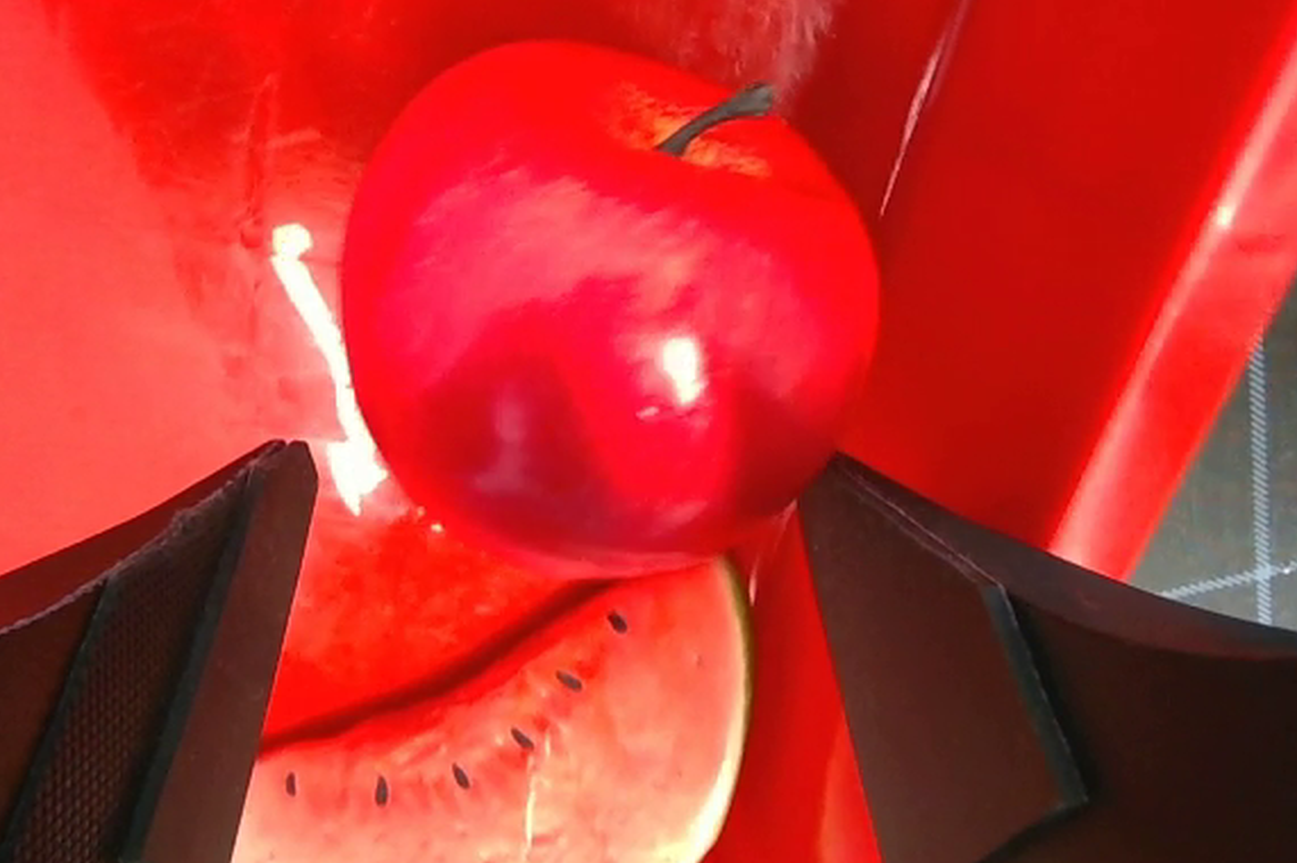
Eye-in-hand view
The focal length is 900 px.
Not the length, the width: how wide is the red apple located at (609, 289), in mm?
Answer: About 78 millimetres, judging by the image.
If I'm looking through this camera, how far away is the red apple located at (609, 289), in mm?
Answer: Roughly 116 millimetres from the viewpoint.
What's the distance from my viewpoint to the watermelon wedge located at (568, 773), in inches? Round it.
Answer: I'd say 8 inches.
